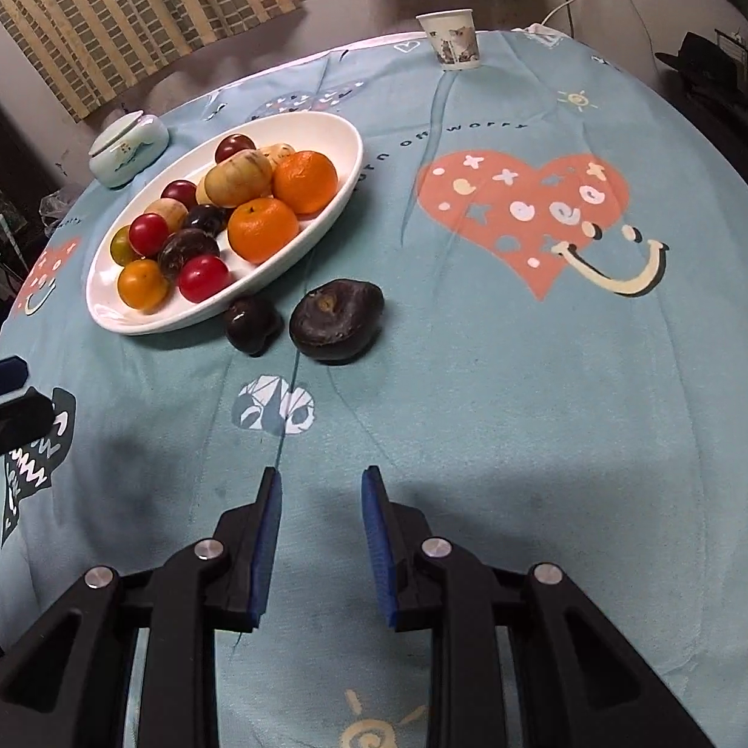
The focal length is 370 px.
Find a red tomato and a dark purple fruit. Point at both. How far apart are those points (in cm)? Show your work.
Red tomato: at (205, 273), depth ≈ 21.2 cm
Dark purple fruit: at (333, 323), depth ≈ 17.5 cm
Gap in the image plane ≈ 8.5 cm
Depth gap = 21.2 - 17.5 = 3.7 cm
Distance = √(gap in the image plane² + depth gap²) = √(8.5² + 3.7²) = 9.3 cm
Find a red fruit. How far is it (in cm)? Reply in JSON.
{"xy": [147, 232], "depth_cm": 23.2}
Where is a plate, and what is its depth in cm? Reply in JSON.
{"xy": [329, 134], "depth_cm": 25.6}
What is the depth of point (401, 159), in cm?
24.8
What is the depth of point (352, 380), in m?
0.18
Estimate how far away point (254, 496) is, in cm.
16.9
